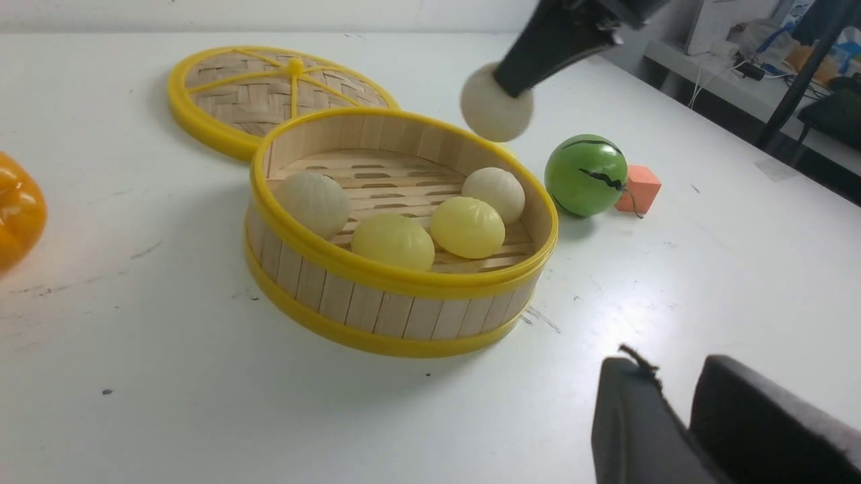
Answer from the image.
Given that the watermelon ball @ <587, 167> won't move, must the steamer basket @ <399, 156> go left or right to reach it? right
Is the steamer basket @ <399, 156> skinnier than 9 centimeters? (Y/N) N
